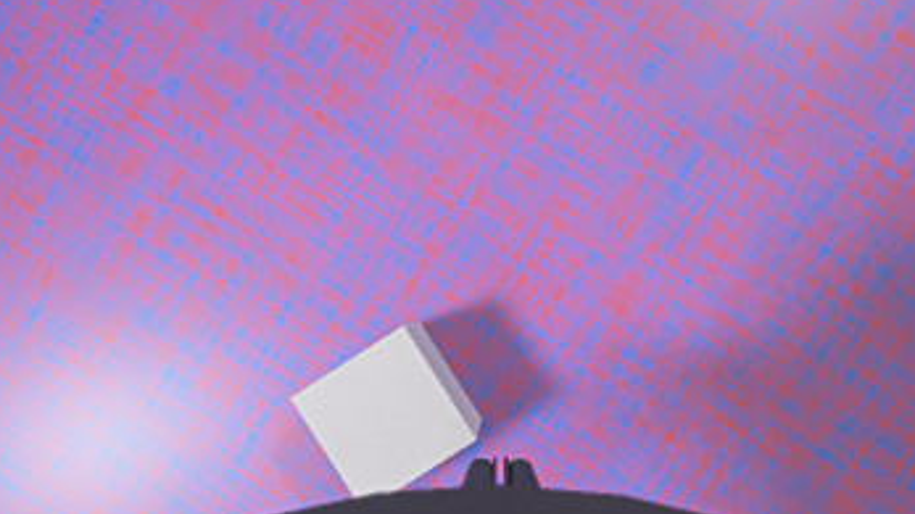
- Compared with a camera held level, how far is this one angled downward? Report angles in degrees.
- around 84 deg
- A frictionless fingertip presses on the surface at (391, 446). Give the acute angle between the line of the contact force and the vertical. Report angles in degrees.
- around 0 deg
